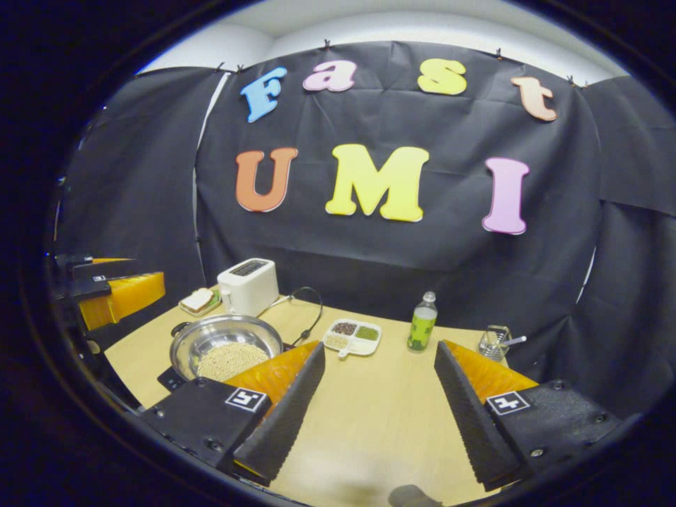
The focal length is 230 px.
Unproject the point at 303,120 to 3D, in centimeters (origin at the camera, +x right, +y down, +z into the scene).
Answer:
(-17.1, -62.0, 77.8)

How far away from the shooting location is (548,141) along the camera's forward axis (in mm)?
451

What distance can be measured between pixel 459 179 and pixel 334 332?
681mm

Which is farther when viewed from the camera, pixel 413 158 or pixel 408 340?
pixel 413 158

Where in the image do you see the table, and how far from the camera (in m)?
[379, 415], 0.317 m

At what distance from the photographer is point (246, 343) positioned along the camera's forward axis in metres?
0.505

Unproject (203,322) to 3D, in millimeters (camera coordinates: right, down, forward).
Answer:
(-352, 189, 478)

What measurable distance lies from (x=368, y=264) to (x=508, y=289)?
550mm

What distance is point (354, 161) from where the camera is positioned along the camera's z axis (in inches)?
29.63

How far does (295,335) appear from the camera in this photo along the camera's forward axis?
1.916 ft

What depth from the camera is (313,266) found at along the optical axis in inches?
35.19

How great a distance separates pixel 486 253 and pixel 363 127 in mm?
689

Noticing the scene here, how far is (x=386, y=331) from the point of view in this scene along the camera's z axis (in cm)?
60.7

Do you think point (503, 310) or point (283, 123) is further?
point (283, 123)

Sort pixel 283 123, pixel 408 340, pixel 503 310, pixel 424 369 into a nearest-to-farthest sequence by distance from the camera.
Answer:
1. pixel 424 369
2. pixel 408 340
3. pixel 503 310
4. pixel 283 123

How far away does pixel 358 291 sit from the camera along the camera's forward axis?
85.6cm

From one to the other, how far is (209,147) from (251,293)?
82.2cm

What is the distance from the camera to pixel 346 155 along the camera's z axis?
0.758 m
